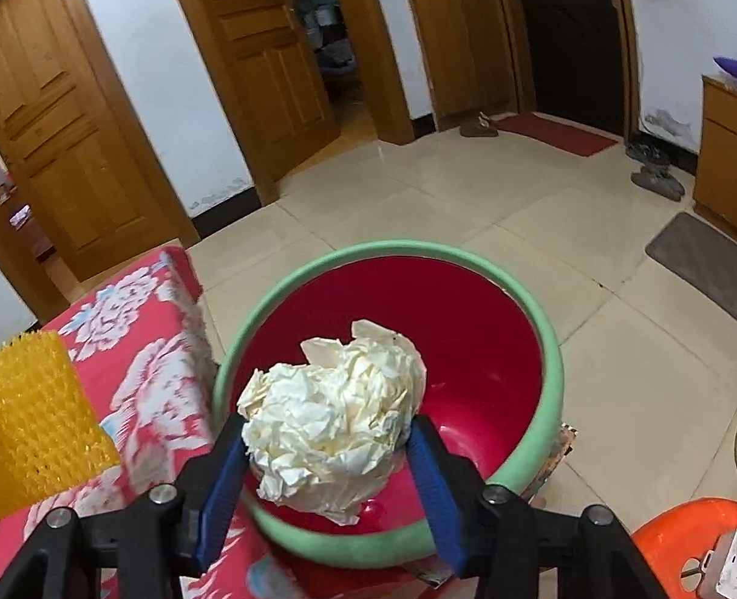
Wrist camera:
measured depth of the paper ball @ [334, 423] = 0.09 m
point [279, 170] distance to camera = 2.02 m
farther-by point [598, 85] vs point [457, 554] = 1.62 m
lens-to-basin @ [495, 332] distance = 0.29 m
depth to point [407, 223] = 1.38 m
